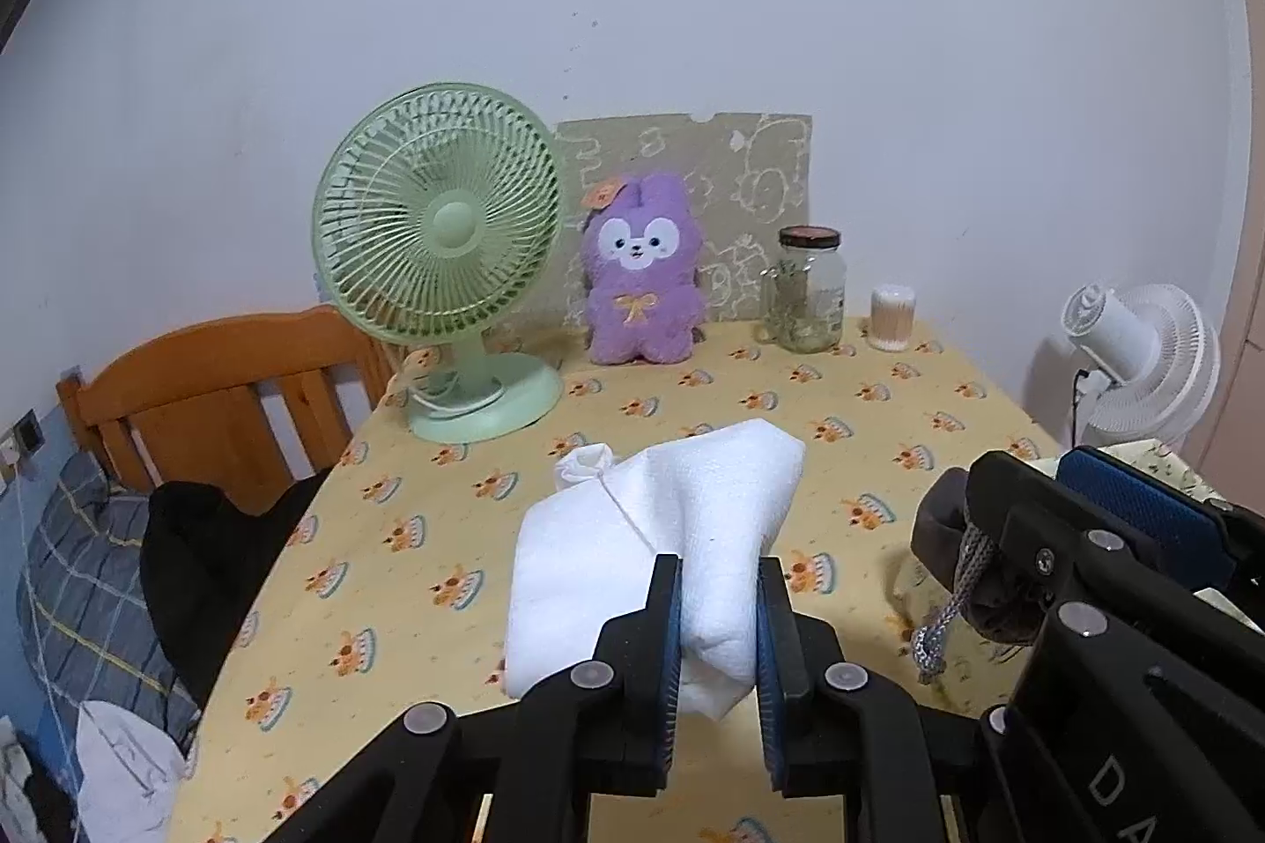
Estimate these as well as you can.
With the gripper camera view in mind, would the purple plush be narrower than 0.074 m? Answer: Nope.
In terms of the image's left and right, which way does the purple plush go to reach the green desk fan? Answer: Left.
To reach the green desk fan, which way would the white cloth at x=706, y=500 need to slide across the image, right or left? Answer: Left.
Hey, in this wrist-cam shot, is the purple plush down or up from the white cloth at x=706, y=500? Answer: Up.
Moving the white cloth at x=706, y=500 so it sits at the green desk fan: farther from the camera, or closer to the camera? Answer: Farther.
